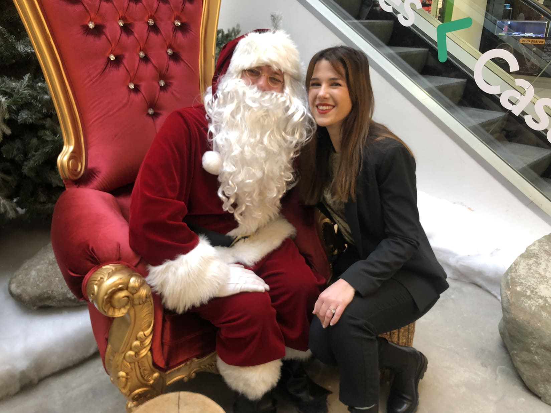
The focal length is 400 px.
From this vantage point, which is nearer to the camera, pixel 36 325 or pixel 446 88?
pixel 36 325

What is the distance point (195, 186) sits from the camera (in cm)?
135

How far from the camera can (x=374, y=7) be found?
2.61 metres

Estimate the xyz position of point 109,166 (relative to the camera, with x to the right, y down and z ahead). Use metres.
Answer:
(-0.62, -0.15, 1.49)

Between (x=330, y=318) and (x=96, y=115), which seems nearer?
(x=330, y=318)

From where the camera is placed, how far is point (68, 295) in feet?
5.78

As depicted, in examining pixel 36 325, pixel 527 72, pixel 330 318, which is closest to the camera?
pixel 330 318

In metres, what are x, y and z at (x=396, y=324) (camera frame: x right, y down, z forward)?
(0.38, 0.37, 1.24)

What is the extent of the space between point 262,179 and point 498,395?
3.98ft

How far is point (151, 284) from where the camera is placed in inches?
45.6

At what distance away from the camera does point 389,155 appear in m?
1.19

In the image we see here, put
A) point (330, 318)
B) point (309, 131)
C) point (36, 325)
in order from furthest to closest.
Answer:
point (36, 325) → point (309, 131) → point (330, 318)

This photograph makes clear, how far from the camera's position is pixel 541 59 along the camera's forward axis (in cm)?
212

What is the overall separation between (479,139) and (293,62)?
149cm

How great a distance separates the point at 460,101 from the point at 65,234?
2.25m

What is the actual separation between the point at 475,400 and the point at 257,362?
0.88 meters

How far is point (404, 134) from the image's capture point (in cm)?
250

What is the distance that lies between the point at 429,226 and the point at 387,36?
1.28m

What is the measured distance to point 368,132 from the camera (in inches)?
49.8

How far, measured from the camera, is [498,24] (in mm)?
2219

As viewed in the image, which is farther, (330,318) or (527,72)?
(527,72)

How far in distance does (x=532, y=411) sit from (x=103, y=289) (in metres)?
1.54

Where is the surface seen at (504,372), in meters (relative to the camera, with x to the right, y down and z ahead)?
(0.93, 0.67, 1.61)
